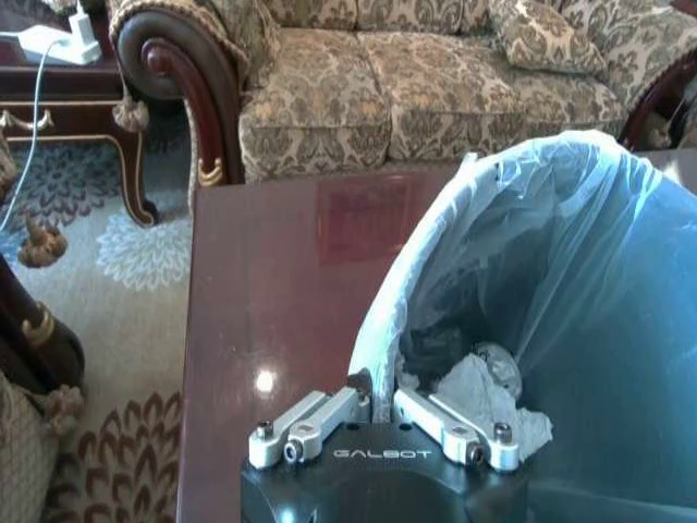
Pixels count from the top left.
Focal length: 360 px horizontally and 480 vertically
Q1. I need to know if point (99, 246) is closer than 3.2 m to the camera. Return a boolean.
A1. True

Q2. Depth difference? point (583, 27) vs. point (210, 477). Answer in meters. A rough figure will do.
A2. 1.22 m.

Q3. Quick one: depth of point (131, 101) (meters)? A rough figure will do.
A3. 1.08 m.

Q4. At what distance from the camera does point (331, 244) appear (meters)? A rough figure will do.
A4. 0.75 m.

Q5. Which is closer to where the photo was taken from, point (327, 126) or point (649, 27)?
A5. Point (327, 126).

